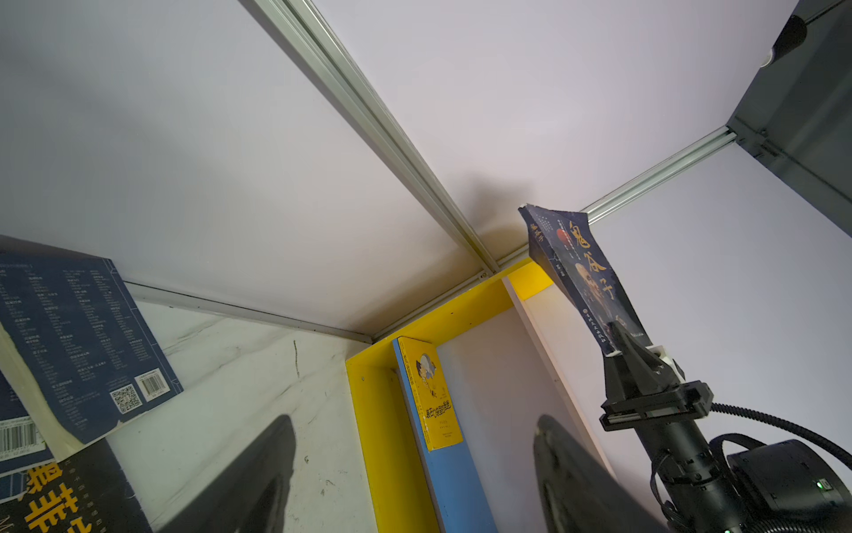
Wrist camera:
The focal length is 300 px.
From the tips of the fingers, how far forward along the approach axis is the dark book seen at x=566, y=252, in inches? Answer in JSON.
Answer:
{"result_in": 12.0}
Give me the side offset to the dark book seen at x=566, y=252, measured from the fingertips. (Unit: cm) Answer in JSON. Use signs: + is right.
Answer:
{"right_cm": 20.5}
